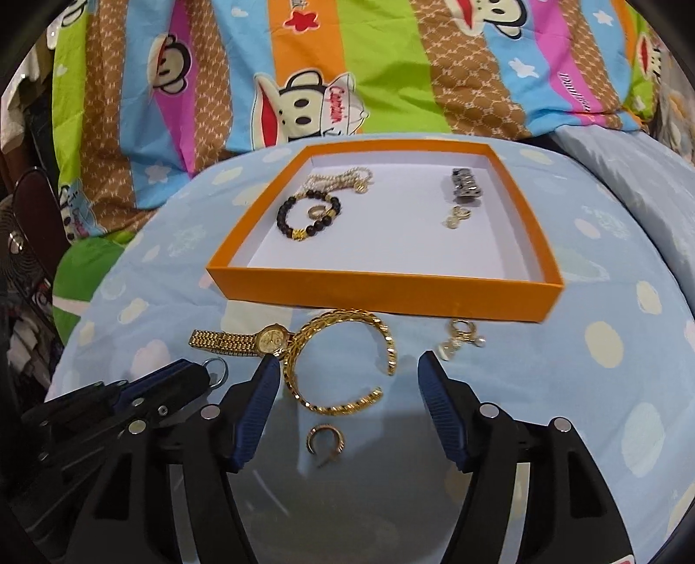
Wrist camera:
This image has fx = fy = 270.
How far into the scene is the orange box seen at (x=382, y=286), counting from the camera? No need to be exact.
13 centimetres
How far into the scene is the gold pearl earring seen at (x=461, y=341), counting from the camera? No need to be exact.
13 centimetres
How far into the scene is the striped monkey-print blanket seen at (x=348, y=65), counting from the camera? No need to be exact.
36 centimetres
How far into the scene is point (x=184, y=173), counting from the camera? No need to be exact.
50 centimetres
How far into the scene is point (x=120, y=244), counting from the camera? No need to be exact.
44 centimetres
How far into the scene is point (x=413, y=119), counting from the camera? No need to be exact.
39 centimetres
